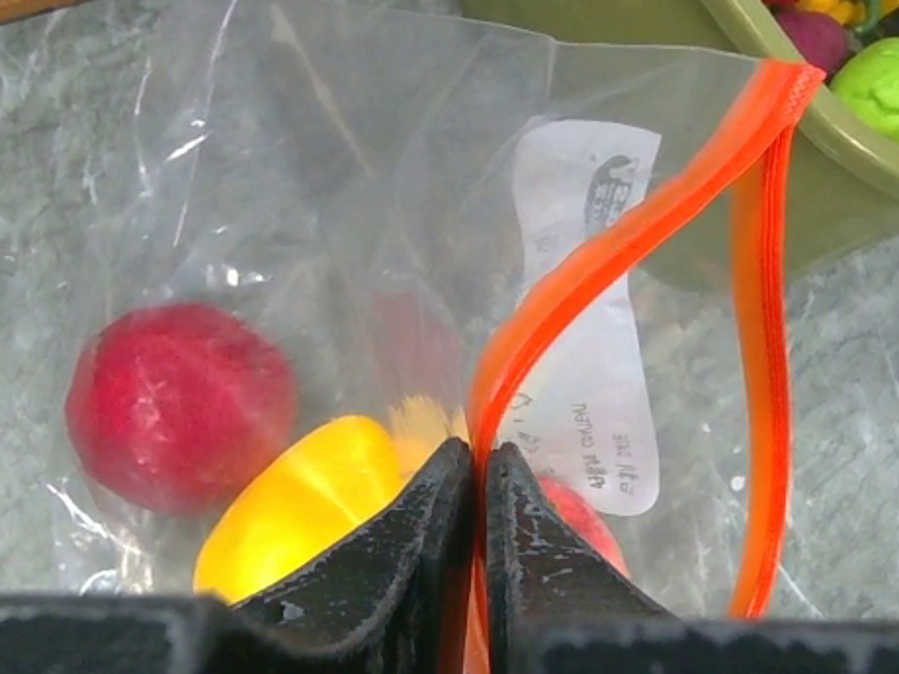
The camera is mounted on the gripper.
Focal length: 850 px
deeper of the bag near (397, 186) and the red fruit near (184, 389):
The bag
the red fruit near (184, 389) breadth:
7 centimeters
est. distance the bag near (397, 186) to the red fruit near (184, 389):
14 centimeters
